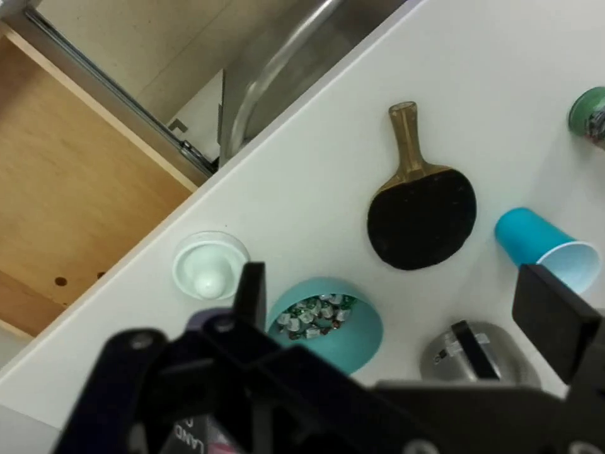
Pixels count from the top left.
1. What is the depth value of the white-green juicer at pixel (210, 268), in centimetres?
59.2
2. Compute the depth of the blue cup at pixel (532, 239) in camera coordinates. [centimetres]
61.2
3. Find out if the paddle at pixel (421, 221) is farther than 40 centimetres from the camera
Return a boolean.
true
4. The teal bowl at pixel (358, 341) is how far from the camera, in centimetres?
70.9
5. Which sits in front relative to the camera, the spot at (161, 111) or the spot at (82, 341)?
spot at (82, 341)
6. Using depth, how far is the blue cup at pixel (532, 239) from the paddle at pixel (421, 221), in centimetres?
14.3
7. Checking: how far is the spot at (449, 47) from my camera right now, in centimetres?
53.4
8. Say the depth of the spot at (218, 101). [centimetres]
109.7
